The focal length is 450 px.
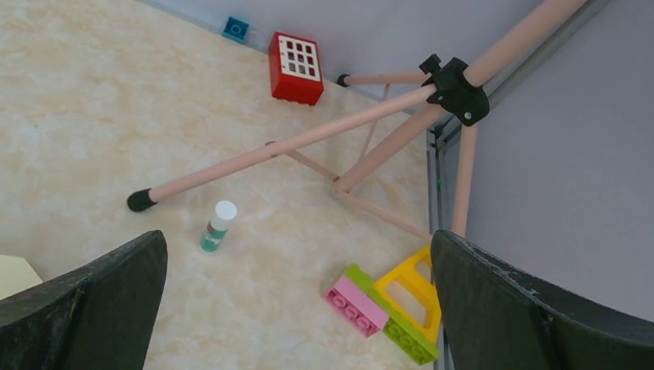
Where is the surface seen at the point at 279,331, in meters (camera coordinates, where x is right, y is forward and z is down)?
(-0.047, 0.443, 0.143)

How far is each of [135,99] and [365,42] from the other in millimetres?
332

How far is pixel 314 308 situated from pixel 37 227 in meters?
0.28

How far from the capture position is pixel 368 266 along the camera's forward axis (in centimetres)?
52.9

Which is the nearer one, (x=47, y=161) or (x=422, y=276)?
(x=47, y=161)

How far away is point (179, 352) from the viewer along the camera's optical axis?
394mm

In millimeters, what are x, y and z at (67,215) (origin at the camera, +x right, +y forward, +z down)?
(-243, 413, 29)

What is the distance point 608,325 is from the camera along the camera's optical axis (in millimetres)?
76

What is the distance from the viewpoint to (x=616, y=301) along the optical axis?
0.41 metres

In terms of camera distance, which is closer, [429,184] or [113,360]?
[113,360]

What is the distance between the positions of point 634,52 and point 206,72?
1.612 feet

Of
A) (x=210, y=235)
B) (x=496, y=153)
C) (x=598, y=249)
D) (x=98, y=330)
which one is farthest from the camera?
(x=496, y=153)

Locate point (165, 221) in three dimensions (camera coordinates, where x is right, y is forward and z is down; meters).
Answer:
(-0.163, 0.452, 0.036)

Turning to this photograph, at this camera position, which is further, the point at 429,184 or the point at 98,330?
the point at 429,184

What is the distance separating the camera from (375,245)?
0.55 metres

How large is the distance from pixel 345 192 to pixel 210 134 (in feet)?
0.57

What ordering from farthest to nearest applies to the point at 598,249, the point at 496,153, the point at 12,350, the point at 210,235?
the point at 496,153 → the point at 598,249 → the point at 210,235 → the point at 12,350

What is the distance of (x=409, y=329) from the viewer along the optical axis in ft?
1.56

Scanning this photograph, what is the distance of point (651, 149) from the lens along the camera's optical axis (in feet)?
1.40

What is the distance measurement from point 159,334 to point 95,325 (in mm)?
331

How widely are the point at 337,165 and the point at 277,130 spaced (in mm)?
91

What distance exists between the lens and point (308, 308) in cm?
46.9

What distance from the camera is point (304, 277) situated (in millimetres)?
487
